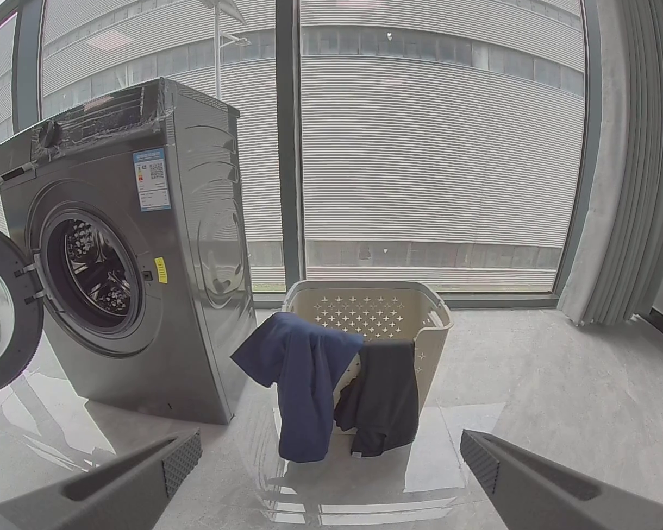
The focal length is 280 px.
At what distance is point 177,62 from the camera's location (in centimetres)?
100.4

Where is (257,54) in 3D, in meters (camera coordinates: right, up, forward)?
(-0.294, 0.875, 1.000)

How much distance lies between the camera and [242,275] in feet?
2.721

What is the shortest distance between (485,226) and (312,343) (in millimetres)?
1151

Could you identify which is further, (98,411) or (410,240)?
(410,240)

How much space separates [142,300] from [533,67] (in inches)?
69.88

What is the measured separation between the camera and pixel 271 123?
43.33 inches

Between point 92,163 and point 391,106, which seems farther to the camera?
point 391,106

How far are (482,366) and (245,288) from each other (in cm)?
88.2

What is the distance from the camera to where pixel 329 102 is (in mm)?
1109

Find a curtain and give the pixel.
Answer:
(627, 125)

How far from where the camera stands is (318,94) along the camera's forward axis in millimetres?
1098

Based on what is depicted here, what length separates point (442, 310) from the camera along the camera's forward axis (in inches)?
25.24

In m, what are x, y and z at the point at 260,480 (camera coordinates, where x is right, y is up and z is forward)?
(-0.168, -0.506, 0.542)

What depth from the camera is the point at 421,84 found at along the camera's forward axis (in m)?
1.077

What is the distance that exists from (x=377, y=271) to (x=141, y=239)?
3.492 ft

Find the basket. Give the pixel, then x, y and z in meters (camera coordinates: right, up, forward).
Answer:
(371, 315), at (0.118, -0.147, 0.810)

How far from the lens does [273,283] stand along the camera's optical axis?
1.379m
